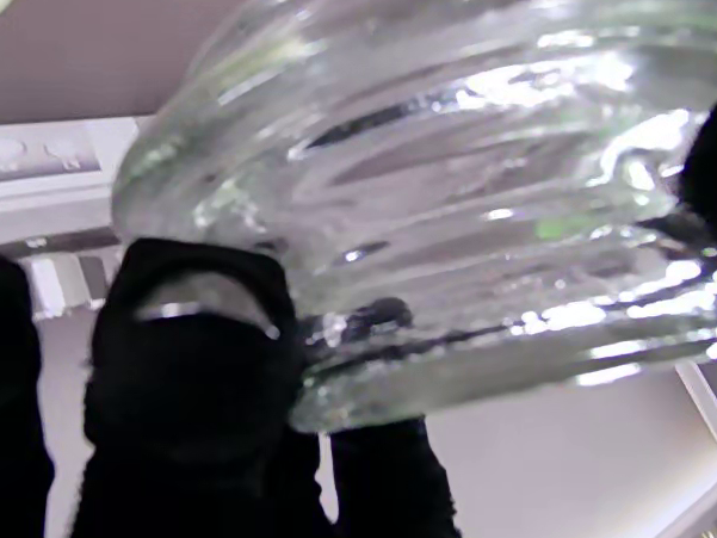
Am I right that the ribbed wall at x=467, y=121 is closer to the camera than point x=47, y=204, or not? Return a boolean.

true

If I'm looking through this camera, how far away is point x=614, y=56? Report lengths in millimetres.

Point x=614, y=56 lies at roughly 79mm from the camera.

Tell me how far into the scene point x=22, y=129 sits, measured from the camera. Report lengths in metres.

From the viewpoint of this photo, point x=22, y=129 is 0.436m away.

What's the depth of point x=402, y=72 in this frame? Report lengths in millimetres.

Point x=402, y=72 has a depth from the camera of 76mm.

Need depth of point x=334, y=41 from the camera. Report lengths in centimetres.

From where the picture was taken, point x=334, y=41 is about 7.5cm away.

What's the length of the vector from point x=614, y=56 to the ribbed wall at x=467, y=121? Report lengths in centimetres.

Going straight from point x=614, y=56 to the ribbed wall at x=467, y=121 covers 1.7cm.

